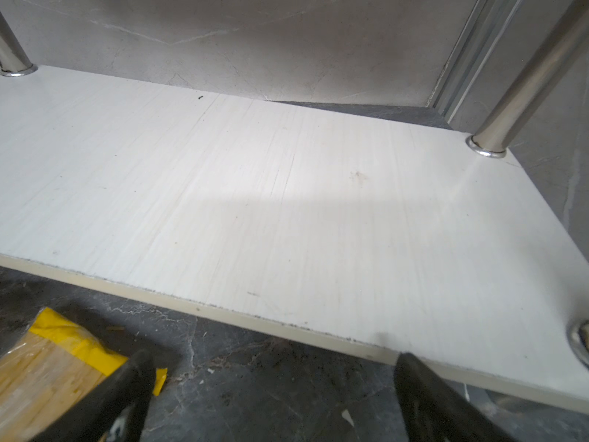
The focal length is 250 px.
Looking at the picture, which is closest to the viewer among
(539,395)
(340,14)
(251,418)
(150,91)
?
(539,395)

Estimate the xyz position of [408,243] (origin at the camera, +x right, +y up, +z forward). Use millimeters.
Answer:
(66, -12, 149)

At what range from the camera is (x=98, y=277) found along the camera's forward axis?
0.115m

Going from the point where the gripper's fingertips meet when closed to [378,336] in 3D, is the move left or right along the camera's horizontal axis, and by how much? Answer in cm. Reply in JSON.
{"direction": "right", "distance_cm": 4.6}

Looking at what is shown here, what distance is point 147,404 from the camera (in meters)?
0.084

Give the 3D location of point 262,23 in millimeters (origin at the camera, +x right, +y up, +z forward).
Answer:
(-46, 262, 347)

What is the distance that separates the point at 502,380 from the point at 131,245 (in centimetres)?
18.4

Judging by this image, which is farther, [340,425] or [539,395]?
[340,425]

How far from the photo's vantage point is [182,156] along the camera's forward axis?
0.178 metres

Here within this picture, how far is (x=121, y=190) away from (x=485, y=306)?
0.705 ft

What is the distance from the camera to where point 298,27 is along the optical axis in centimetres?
35.6

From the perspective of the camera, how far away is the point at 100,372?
12.6 cm

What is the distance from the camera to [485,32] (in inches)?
14.62

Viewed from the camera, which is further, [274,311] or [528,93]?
[528,93]

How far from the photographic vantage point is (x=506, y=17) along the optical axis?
35.5cm

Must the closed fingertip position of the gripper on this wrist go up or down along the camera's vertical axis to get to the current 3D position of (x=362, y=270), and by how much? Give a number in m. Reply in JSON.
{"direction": "up", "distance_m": 0.026}

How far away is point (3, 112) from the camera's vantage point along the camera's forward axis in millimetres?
191

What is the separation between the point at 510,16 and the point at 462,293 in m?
0.416

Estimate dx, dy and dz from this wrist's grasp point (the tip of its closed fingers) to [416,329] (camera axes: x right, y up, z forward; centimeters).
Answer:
(6.4, 0.4, 2.4)

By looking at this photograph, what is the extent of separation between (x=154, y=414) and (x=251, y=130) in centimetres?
19.5

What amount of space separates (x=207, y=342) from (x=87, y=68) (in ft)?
1.430

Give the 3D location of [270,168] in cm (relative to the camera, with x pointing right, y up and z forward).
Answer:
(-1.8, 3.6, 18.0)

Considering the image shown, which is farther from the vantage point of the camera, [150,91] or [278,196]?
[150,91]

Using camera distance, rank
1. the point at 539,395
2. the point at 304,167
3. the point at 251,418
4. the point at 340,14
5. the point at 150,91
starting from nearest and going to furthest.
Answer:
the point at 539,395
the point at 251,418
the point at 304,167
the point at 150,91
the point at 340,14

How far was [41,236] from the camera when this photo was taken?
125 millimetres

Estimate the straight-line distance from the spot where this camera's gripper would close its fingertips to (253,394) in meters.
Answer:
0.074

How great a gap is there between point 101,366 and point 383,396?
0.540 ft
